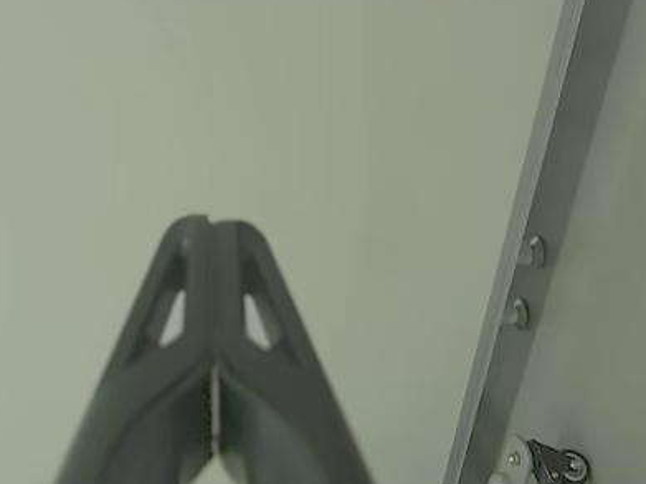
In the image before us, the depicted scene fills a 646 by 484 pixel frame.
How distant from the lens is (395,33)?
729mm

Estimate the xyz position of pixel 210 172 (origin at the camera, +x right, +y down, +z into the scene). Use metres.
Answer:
(-0.106, -0.065, 0.765)

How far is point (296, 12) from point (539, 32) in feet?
0.736

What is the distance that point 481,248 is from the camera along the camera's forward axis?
88.0 cm

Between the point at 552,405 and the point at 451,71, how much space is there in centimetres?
40.5

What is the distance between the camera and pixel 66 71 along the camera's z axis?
0.680m

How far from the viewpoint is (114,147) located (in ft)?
2.394

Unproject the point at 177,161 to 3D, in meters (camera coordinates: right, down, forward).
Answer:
(-0.135, -0.075, 0.750)

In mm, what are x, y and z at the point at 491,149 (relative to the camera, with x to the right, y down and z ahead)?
(161, -90, 816)

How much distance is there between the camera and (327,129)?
0.766 meters

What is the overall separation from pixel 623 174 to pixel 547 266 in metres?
0.167

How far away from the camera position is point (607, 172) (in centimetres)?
83.3

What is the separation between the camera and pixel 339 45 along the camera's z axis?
28.51 inches

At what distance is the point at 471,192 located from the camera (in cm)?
83.8

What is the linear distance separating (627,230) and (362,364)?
30.6 cm

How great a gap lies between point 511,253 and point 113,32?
18.42 inches

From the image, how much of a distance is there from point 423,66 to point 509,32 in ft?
0.266

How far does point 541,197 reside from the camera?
0.909m
